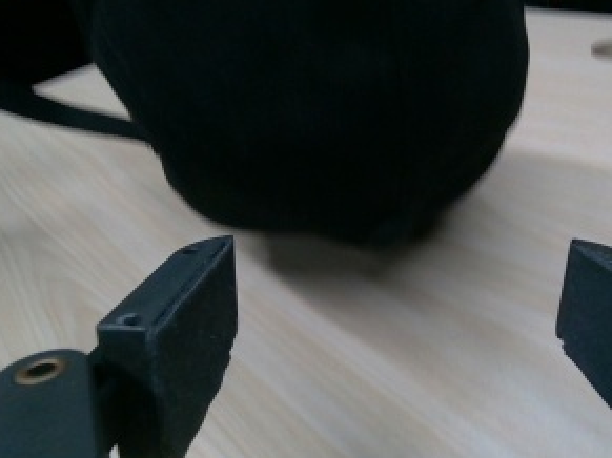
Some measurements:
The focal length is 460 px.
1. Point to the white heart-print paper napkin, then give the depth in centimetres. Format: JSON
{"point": null, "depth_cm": null}
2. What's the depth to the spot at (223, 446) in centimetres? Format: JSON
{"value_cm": 17.4}
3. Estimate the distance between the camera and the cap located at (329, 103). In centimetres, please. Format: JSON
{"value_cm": 14.0}
